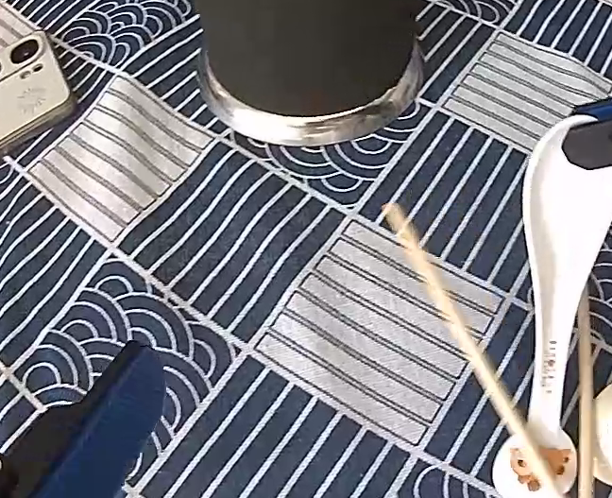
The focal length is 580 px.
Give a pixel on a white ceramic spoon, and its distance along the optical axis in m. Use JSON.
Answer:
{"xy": [558, 287], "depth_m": 0.192}

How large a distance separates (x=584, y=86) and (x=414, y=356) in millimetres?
172

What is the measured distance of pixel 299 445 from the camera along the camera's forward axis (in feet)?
0.667

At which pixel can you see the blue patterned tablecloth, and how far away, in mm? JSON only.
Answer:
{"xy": [170, 287], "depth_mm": 235}

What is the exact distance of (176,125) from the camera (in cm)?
27.7

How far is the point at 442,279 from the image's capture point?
0.230 meters

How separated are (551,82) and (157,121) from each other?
20.4 cm

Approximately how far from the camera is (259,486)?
0.648 ft

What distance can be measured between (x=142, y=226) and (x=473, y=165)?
0.495ft

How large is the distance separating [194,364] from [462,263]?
115 mm

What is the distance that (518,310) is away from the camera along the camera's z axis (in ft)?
0.726

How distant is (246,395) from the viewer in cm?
21.4

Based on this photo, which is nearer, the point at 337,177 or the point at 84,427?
the point at 84,427

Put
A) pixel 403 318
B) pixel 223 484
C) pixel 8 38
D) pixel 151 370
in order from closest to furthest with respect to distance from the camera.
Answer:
pixel 151 370 < pixel 223 484 < pixel 403 318 < pixel 8 38

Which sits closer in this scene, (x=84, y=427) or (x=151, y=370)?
(x=84, y=427)

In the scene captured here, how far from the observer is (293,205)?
25.0cm

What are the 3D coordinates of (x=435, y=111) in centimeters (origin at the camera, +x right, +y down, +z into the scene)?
(6.3, -6.7, 27.2)

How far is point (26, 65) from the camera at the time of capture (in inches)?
11.48

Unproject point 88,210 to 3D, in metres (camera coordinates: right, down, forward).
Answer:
(-0.101, -0.016, 0.255)
